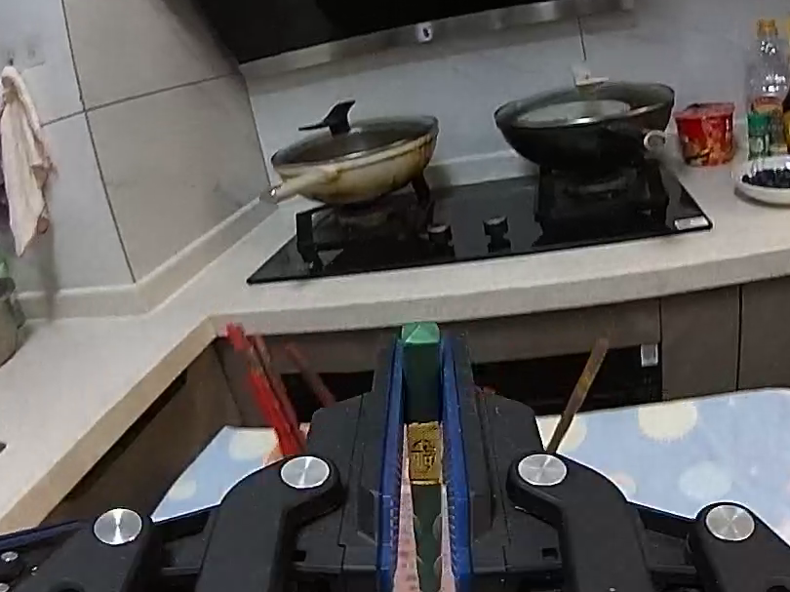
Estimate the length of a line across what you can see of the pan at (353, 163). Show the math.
True size: about 27.9 cm
Edges: (283, 148), (430, 160)
Apparent size = sqrt((430 - 283)^2 + (160 - 148)^2) = 147 px
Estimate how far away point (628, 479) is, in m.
0.481
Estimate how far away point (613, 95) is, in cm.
100.6
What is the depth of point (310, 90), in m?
1.379
